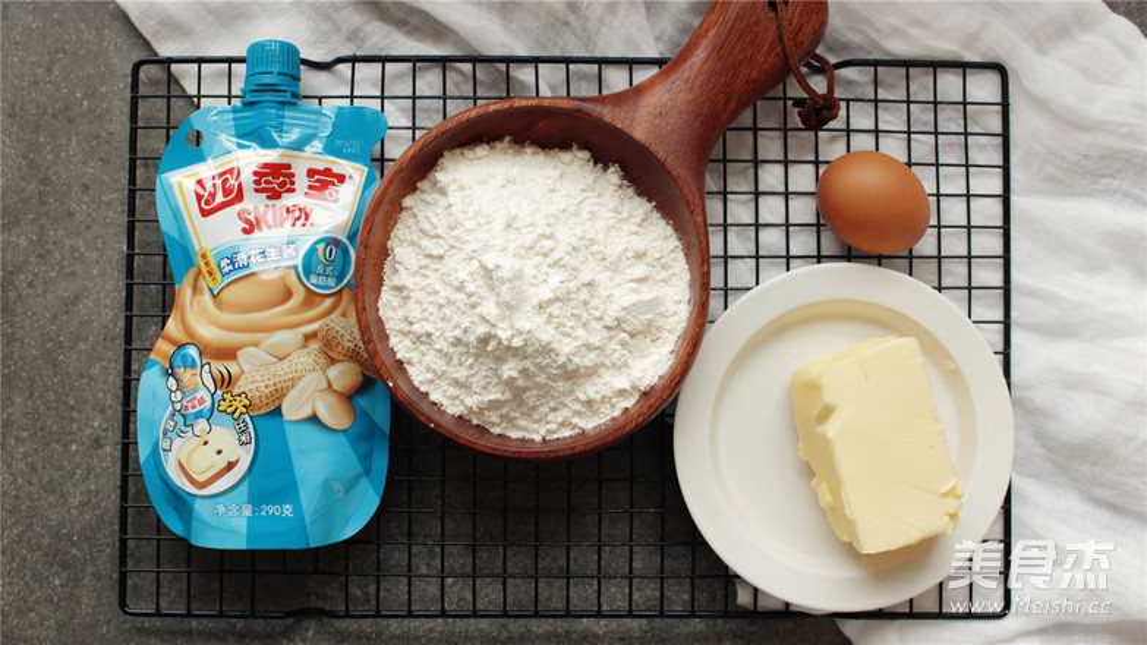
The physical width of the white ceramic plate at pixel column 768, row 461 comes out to 0.15 m.
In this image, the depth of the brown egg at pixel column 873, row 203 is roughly 0.40 m.
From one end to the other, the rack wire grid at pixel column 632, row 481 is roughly 0.46 m.
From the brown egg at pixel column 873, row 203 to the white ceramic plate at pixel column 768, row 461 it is 0.13 m.
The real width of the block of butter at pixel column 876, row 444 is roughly 0.06 m.
